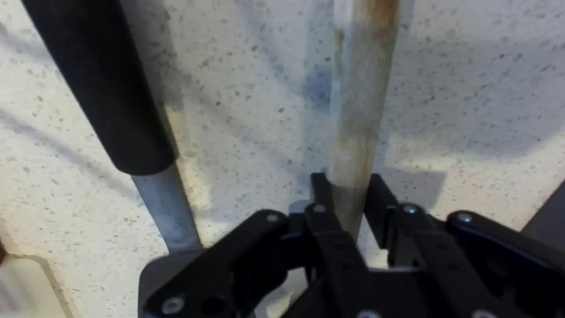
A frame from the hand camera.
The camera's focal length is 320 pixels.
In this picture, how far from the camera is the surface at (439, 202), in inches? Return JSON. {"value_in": 8.3}
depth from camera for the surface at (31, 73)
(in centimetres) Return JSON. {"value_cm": 12.8}
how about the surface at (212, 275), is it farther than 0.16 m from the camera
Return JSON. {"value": false}
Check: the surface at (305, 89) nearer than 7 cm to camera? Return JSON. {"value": false}
